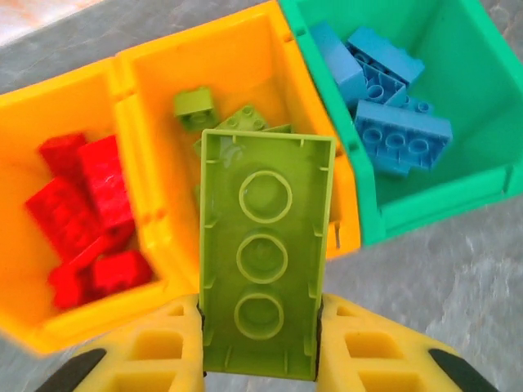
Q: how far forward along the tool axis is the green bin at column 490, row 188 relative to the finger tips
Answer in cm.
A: Approx. 12.8 cm.
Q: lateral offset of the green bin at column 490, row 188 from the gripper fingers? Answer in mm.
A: It comes to 154 mm to the right.
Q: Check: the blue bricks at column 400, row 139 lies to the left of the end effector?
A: No.
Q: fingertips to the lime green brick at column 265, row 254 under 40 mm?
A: Yes.
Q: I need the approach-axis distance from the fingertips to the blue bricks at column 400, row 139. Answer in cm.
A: Approx. 14.7 cm.
